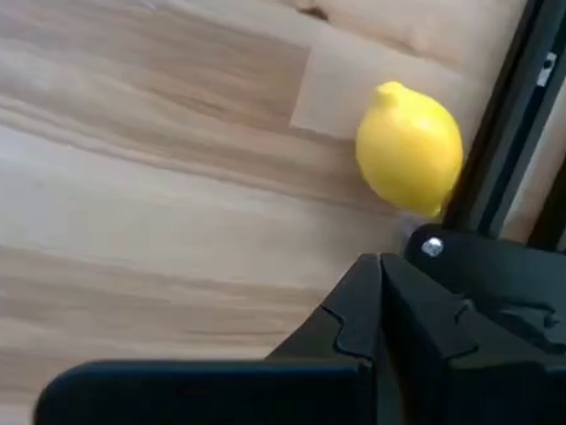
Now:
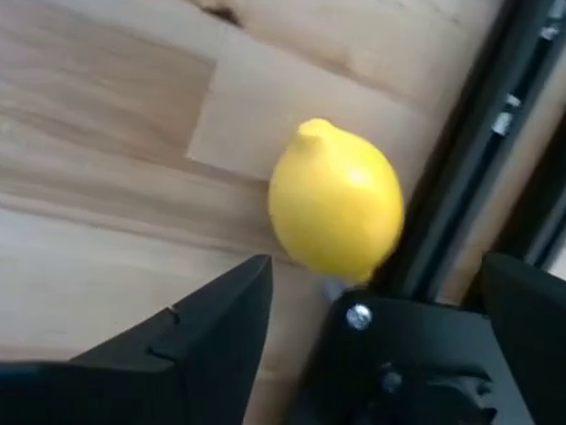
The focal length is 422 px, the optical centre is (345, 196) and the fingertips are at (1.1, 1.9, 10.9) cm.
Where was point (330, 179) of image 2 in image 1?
[405, 124]
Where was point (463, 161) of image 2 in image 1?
[511, 113]
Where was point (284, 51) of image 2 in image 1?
[360, 36]
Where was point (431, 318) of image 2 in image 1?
[495, 251]
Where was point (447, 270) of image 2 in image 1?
[507, 210]
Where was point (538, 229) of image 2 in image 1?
out of view
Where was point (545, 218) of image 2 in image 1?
out of view
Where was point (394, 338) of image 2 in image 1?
[465, 269]
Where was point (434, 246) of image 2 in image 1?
[492, 190]
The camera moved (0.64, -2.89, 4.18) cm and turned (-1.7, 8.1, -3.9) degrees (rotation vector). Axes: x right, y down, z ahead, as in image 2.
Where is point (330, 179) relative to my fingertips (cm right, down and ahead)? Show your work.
In image 1: (405, 124)
Lens distortion: small
With the camera's turn undone = (405, 124) rotated by (1.7, -8.1, 3.9) degrees = (350, 114)
Disparity in y = 114 - 179 = -65 px
Pixels from centre = 114 - 196 = -82 px
Depth = (focal length · move down - pixels from centre · move ahead) / disparity = (422 · (-2.89) - (-82) · 4.18) / (-65) = (-1219.58 - (-342.76)) / (-65) = -876.82 / (-65) = 13.5 cm
Right of the camera = (x - centre x) · depth / focal length = (330 - 345) · 13.5 / 422 = -0.5 cm
Down from the camera = (y - centre y) · depth / focal length = (179 - 196) · 13.5 / 422 = -0.5 cm
Offset = (right, down, depth) - fingertips = (-0.5, -0.5, 13.5) - (1.1, 1.9, 10.9) = (-1.6, -2.4, 2.6) cm
Would closing now pinch that exact spot? no
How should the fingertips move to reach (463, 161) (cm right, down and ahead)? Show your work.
In image 1: (511, 113)
Lens distortion: small
With the camera's turn undone = (511, 113) rotated by (1.7, -8.1, 3.9) degrees = (451, 113)
Disparity in y = 113 - 161 = -48 px
Pixels from centre = 113 - 196 = -83 px
Depth = (focal length · move down - pixels from centre · move ahead) / disparity = (422 · (-2.89) - (-83) · 4.18) / (-48) = (-1219.58 - (-346.94)) / (-48) = -872.64 / (-48) = 18.2 cm
Right of the camera = (x - centre x) · depth / focal length = (463 - 345) · 18.2 / 422 = 5.1 cm
Down from the camera = (y - centre y) · depth / focal length = (161 - 196) · 18.2 / 422 = -1.5 cm
Offset = (right, down, depth) - fingertips = (5.1, -1.5, 18.2) - (1.1, 1.9, 10.9) = (4.0, -3.4, 7.3) cm
Would closing now pinch that exact spot? no
